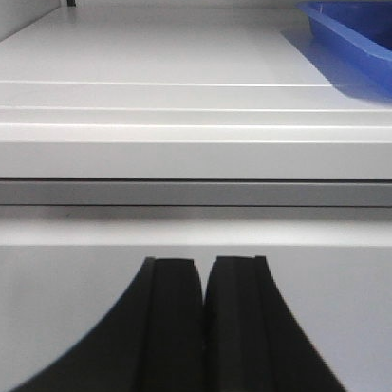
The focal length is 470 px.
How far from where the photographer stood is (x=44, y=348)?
326 millimetres

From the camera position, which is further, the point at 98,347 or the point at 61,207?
the point at 61,207

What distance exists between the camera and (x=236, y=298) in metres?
0.095

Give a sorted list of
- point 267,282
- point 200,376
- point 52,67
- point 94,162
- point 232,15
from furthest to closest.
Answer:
point 232,15 → point 52,67 → point 94,162 → point 267,282 → point 200,376

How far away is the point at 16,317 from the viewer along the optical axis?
31.2 cm

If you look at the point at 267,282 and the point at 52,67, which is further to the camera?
the point at 52,67

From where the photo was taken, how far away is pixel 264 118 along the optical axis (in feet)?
0.900

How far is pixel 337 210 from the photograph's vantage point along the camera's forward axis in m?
0.282

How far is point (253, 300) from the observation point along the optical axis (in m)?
0.095

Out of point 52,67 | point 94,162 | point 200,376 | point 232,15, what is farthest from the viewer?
point 232,15

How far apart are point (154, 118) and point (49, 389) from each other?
0.718 feet

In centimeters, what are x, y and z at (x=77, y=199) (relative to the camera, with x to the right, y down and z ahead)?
(-6.9, 0.2, 27.4)

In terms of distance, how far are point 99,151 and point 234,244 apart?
0.097m

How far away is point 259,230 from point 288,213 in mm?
21

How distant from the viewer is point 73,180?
0.877 ft

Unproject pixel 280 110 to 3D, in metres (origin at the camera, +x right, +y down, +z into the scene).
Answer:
(0.051, -0.052, 0.282)

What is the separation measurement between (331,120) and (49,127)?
6.38 inches

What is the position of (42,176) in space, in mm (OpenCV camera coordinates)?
(-86, -11, 265)

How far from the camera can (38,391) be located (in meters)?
0.069

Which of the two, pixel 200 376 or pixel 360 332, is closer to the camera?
pixel 200 376

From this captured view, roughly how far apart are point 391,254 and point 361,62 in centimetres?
12.9

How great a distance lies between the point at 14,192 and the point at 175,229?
0.094 meters

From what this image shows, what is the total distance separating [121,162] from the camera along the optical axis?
0.261m
